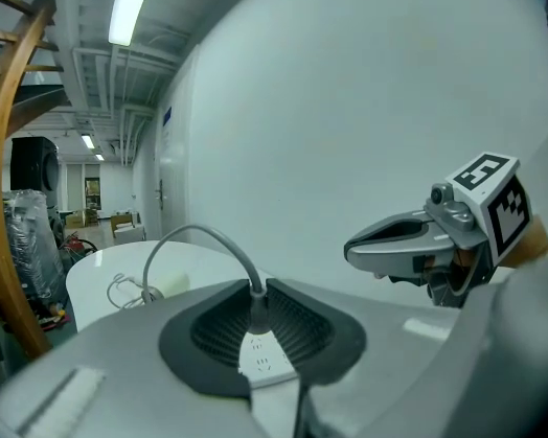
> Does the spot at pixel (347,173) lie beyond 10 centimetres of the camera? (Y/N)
Y
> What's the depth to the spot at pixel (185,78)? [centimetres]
approx. 80.0 centimetres
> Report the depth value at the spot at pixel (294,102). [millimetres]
approx. 374 millimetres
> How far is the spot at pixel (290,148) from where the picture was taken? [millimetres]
approx. 411 millimetres
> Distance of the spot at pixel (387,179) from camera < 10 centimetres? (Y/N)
N
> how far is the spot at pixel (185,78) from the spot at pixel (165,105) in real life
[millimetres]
approx. 582 millimetres
